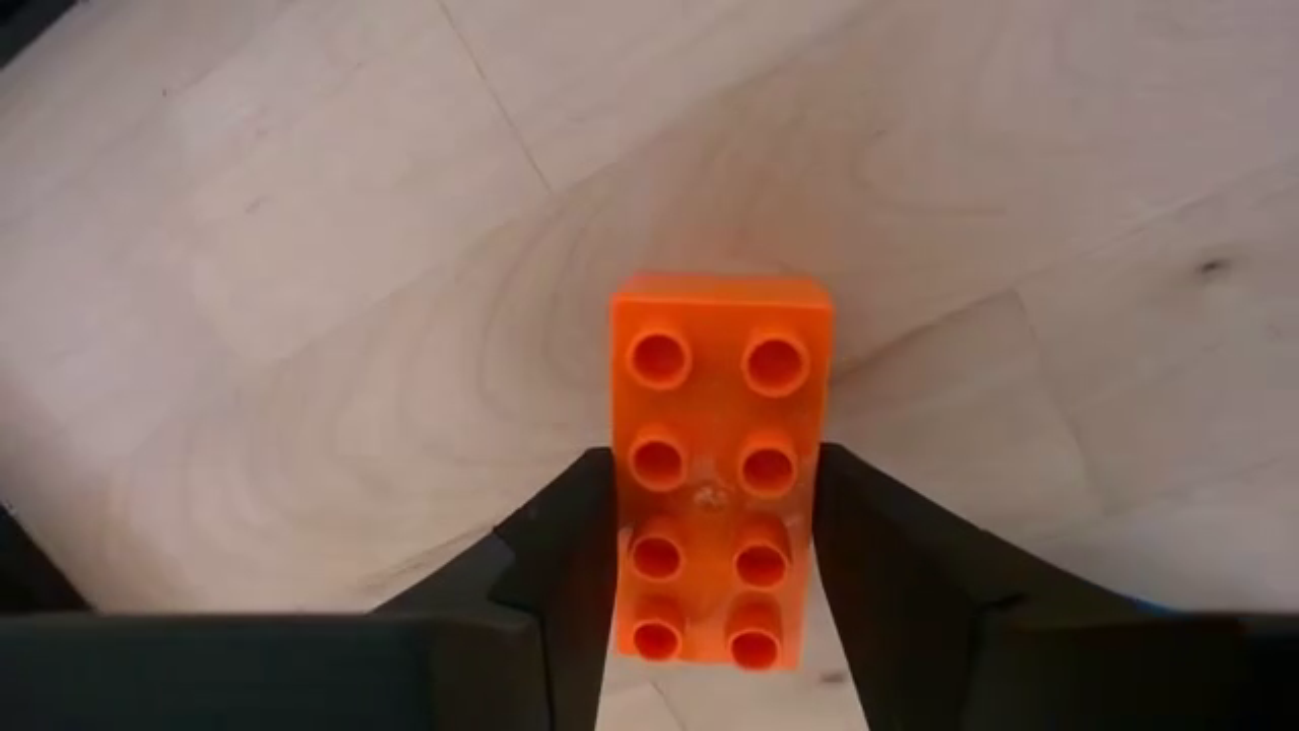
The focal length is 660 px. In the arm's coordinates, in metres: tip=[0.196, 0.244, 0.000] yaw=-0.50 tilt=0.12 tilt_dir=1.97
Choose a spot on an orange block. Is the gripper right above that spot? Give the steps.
Orange block: at (715, 488)
Where the gripper would land: (715, 486)
Gap right in the picture ≈ 0.001 m
Gap up in the picture ≈ 0.005 m
Picture right, in the arm's axes = (cos(yaw), sin(yaw)) = (cos(-0.50), sin(-0.50)) = (0.878, -0.479)
Picture up, in the arm's axes = (-sin(yaw), cos(yaw)) = (0.479, 0.878)
Move = gap right × picture right + gap up × picture up = 0.001 × (0.878, -0.479) + 0.005 × (0.479, 0.878) = (0.003, 0.004) m
Goal = tip + move = (0.196, 0.244) + (0.003, 0.004) = (0.199, 0.248) m
Length of the move = √(0.003² + 0.004²) = 0.005 m
Lined up (within 0.02 m)? 0.005 < 0.02, so yes
